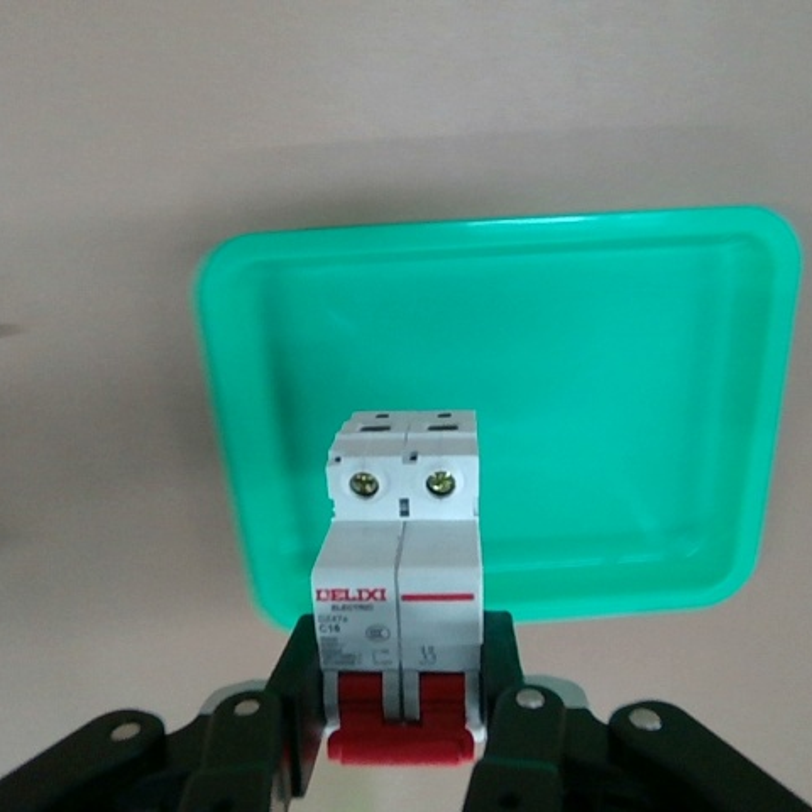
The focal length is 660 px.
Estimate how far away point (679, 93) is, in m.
0.35
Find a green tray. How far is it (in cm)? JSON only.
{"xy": [647, 423], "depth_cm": 41.6}
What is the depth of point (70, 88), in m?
0.34
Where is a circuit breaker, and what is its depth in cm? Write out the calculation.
Location: (401, 576)
Endpoints: (311, 588), (482, 587)
Apparent size = √((482 − 311)² + (588 − 587)²) = 171 px
True size ≈ 3.5 cm
Distance = focal length × true size / apparent size = 660 × 3.5 / 171 = 13.5 cm
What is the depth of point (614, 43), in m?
0.34
